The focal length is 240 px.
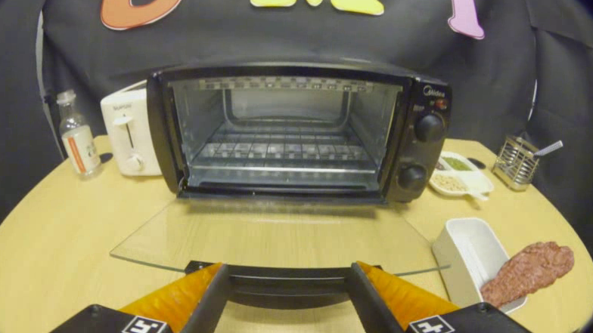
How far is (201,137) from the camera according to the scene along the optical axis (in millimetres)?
336

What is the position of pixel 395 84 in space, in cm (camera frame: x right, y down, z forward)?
(10.6, -10.1, 23.4)

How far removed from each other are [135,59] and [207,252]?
60.9 centimetres

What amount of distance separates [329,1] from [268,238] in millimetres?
644

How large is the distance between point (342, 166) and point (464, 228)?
0.19 meters

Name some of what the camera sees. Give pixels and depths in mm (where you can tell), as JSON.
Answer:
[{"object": "white toaster", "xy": [128, 132], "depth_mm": 313}, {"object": "small bottle", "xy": [77, 137]}, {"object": "black toaster oven", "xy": [298, 132], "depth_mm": 429}, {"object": "white rectangular dish", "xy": [469, 248], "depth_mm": 236}, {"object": "utensil", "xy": [549, 148]}]

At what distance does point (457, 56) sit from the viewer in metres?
0.56

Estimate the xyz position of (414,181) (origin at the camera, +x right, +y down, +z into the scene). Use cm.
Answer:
(15.1, 2.1, 28.6)

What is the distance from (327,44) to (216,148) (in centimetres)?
43.0

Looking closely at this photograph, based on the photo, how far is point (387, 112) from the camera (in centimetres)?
27.7

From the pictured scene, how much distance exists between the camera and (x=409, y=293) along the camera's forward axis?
97 mm

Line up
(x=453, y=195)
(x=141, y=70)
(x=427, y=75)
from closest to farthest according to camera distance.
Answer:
(x=453, y=195)
(x=141, y=70)
(x=427, y=75)

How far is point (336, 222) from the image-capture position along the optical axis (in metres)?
0.30

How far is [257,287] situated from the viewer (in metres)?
0.14

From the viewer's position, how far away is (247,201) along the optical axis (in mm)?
336

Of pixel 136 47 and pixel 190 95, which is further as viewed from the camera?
pixel 136 47

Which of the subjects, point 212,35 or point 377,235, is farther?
point 212,35

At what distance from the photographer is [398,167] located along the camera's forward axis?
0.28 m
